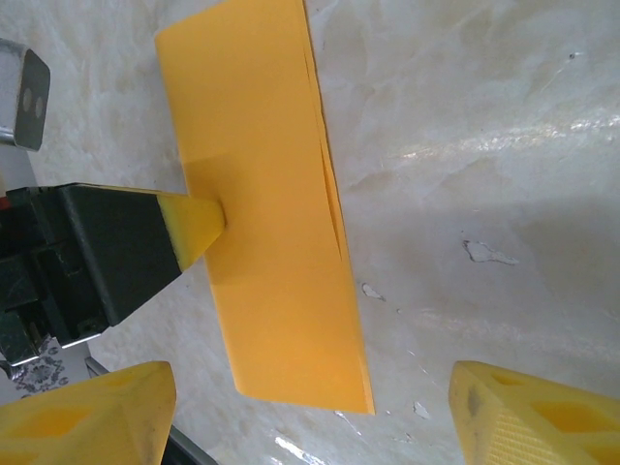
**Question:** I'm checking: the spot at pixel [505, 88] further than 20 cm from the camera? Write 1 for yes and 0 for no.
**Answer:** 0

**Question:** Say whether the spot at pixel [327, 210] is located less than 30 cm from the camera that shot this. Write 1 for yes and 0 for no.
**Answer:** 1

**Question:** Measure how far the spot at pixel [46, 225] and the spot at pixel [616, 151] are from each other. I need it in centimeters. Reply in plain English.
**Answer:** Close to 18.7 cm.

**Question:** What depth would a depth sensor at the camera report for the spot at pixel [46, 225] (centimeters)? Reply in plain English.
**Answer:** 14.7 cm, roughly.

**Question:** How far away does the spot at pixel [413, 402] sit from the point where this was shot (centimeters)? Reply in plain English.
**Answer:** 16.3 cm, roughly.

**Question:** I'm wondering how far the spot at pixel [83, 188] is from the spot at pixel [505, 88]. I need it in centimeters. Reply in plain English.
**Answer:** Roughly 15.1 cm.

**Question:** By how much does the camera's distance to the spot at pixel [83, 188] exceed its distance to the spot at pixel [616, 151] (centimeters)? Reply in plain English.
**Answer:** Something like 5.4 cm.

